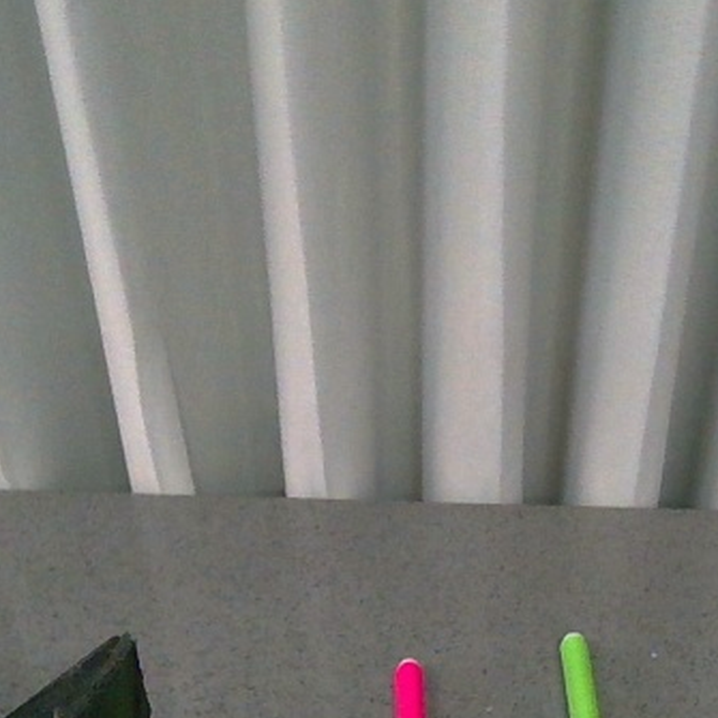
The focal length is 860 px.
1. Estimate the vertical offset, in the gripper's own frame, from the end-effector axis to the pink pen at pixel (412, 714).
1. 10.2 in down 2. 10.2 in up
1
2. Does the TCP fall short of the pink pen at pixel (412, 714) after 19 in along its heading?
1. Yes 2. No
2
